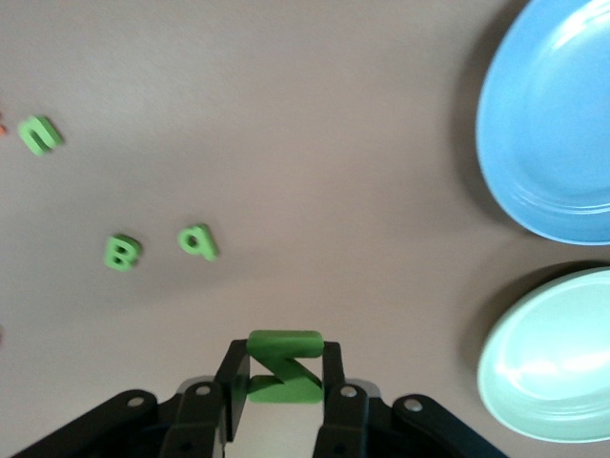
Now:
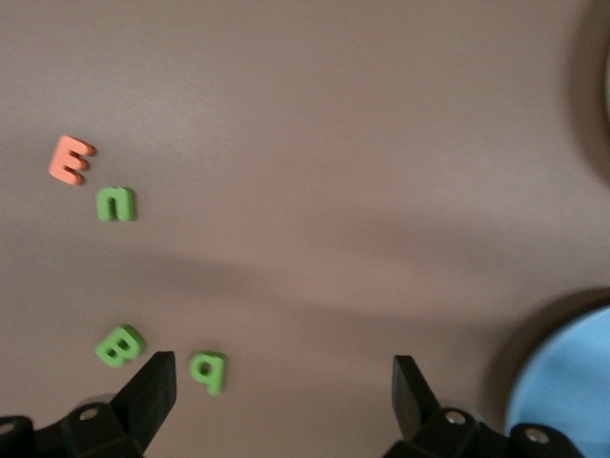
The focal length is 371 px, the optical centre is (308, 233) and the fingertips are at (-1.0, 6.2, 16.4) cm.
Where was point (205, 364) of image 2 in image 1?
[191, 237]
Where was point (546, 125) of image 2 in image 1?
out of view
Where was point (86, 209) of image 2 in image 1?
[23, 152]
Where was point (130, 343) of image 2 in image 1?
[126, 248]
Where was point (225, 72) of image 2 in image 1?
out of view
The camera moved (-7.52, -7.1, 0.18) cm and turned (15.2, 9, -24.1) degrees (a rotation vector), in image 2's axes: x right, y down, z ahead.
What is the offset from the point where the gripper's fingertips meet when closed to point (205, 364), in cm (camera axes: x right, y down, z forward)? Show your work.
Match in image 1: (191, 237)
Lens distortion: small
Without the rotation = (191, 237) rotated by (-15.2, -9, 24.1) degrees = (109, 272)
Shift in x = 109 - 205 = -96 px
Pixels from centre = 109 - 308 = -199 px
Depth = (focal length * move right - pixels from centre * move ahead) / shift = (371 * (-7.52) - (-199) * 0.18) / (-96) = (-2789.92 - (-35.82)) / (-96) = -2754.1 / (-96) = 28.7 cm
Right of the camera = (x - centre x) * depth / focal length = (205 - 308) * 28.7 / 371 = -8.0 cm
Down from the camera = (y - centre y) * depth / focal length = (364 - 233) * 28.7 / 371 = 10.1 cm
Offset = (right, down, depth) - fingertips = (-8.0, 10.1, 28.7) - (-1.0, 6.2, 16.4) = (-7.0, 3.9, 12.3) cm
Between the fingers? no
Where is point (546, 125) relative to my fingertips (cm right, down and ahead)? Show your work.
Match in image 1: out of view, so can't triangulate
Estimated depth: about 26.5 cm
Right of the camera: about 17.3 cm
Down from the camera: about -7.8 cm
Offset = (right, down, depth) - fingertips = (17.3, -7.8, 26.5) - (-1.0, 6.2, 16.4) = (18.3, -14.0, 10.1) cm
Between the fingers? no
